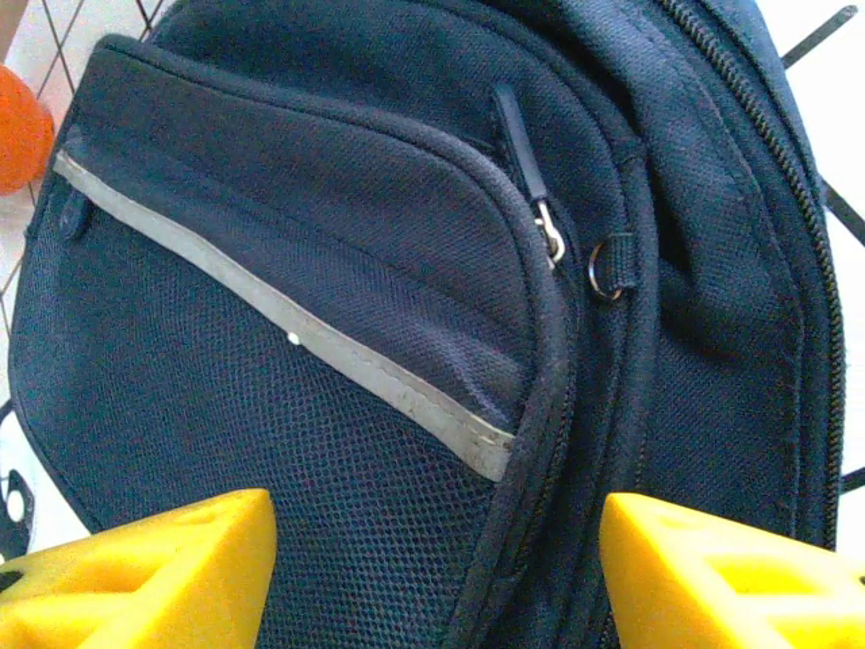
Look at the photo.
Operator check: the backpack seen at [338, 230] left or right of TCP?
left
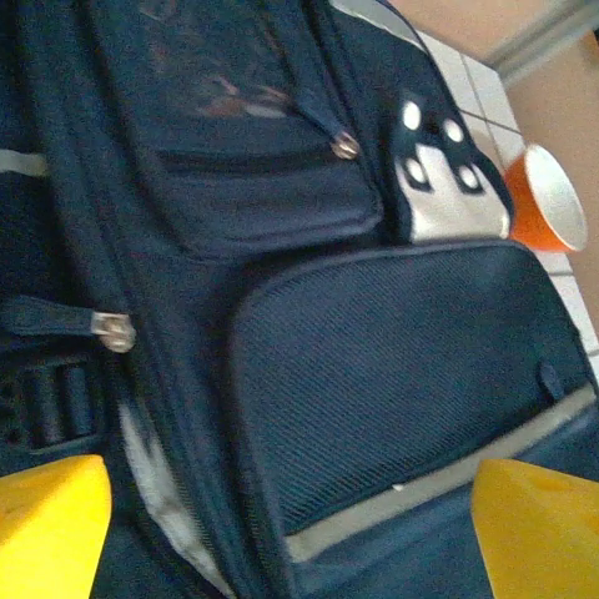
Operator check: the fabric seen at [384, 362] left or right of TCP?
right
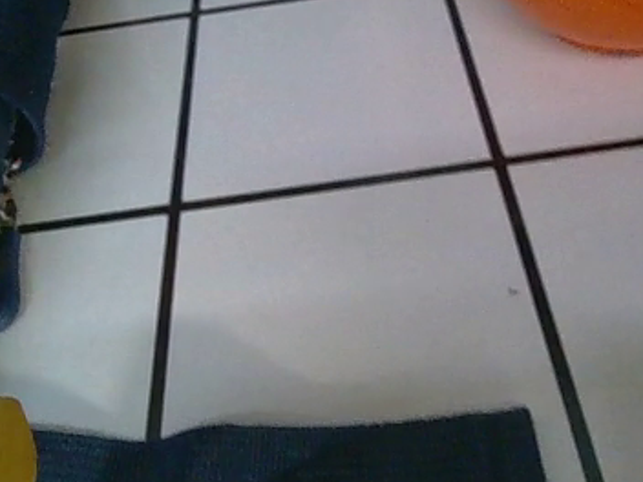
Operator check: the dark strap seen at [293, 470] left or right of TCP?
left
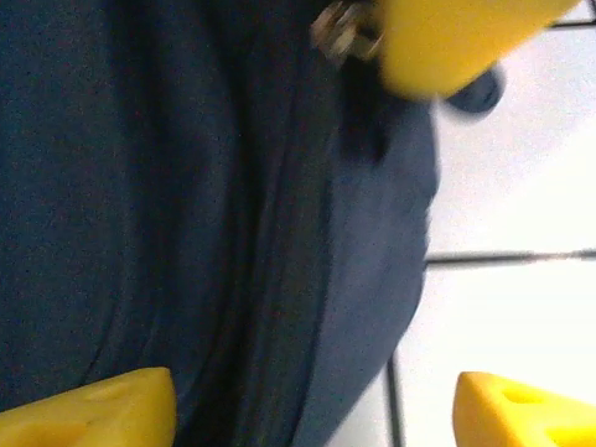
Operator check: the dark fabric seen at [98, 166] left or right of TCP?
left
